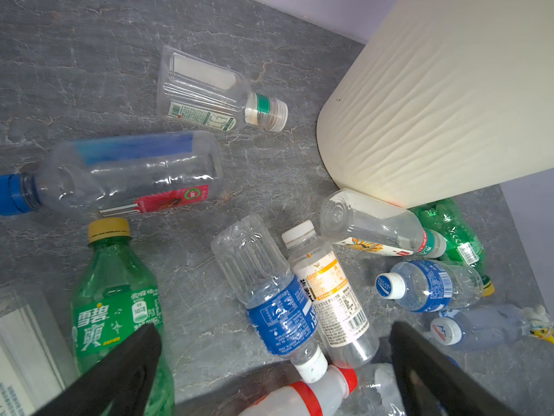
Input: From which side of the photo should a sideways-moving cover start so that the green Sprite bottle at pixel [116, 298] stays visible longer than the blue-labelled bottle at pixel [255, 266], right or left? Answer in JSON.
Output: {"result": "right"}
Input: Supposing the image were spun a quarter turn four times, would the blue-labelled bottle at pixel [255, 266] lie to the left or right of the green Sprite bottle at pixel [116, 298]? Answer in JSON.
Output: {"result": "right"}
